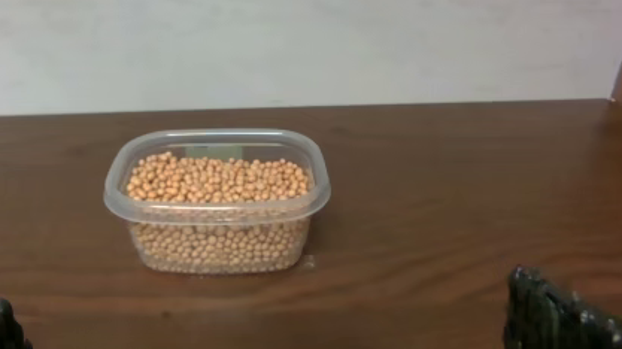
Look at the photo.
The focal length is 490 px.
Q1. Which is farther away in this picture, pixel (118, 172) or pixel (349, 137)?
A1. pixel (349, 137)

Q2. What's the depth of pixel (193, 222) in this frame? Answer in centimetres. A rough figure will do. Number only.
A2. 31

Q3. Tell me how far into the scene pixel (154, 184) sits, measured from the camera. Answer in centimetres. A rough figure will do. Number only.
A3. 35

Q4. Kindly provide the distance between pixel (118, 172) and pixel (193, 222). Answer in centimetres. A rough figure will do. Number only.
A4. 8

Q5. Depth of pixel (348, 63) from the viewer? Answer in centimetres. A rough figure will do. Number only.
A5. 62

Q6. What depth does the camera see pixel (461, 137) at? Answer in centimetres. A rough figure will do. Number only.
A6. 58

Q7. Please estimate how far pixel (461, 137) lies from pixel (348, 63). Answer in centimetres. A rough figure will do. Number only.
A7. 16

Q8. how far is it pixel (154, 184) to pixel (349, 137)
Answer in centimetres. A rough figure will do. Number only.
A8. 27

